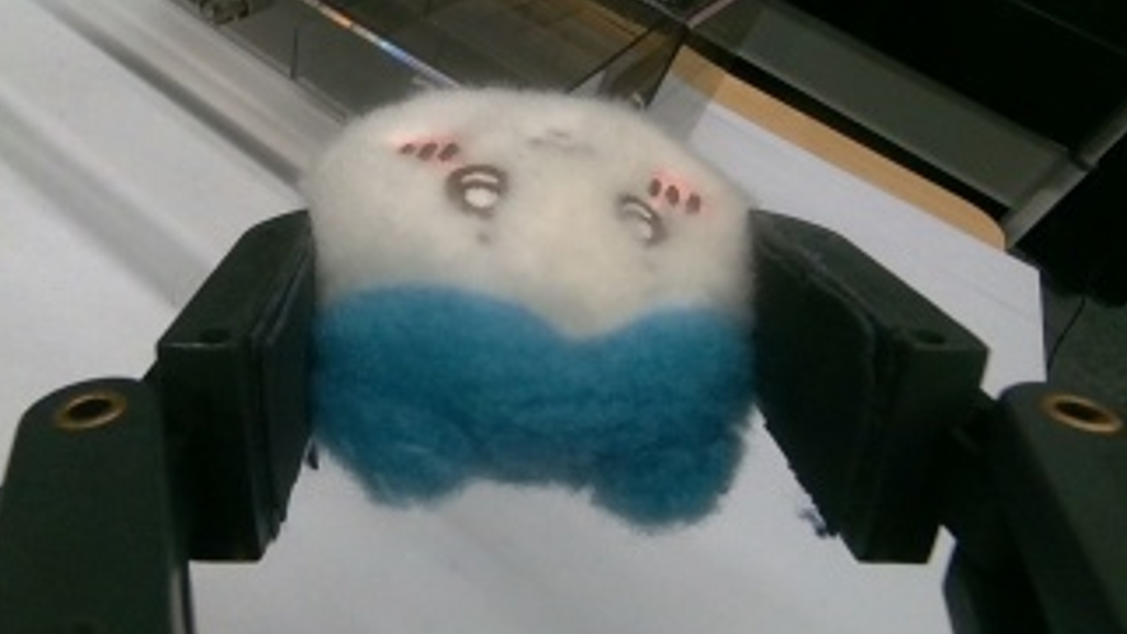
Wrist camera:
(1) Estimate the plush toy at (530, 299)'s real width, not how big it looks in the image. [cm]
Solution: 4.8 cm
